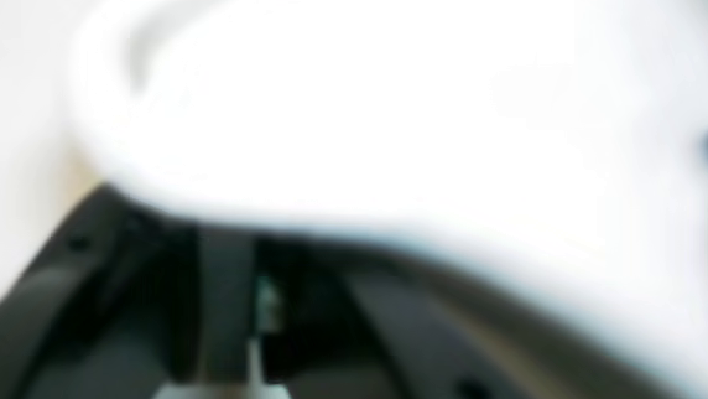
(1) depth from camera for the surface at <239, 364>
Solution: 104mm
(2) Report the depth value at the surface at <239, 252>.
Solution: 98mm
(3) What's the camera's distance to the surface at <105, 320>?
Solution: 79mm
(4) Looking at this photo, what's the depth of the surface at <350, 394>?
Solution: 82mm
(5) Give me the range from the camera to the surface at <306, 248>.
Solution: 93mm
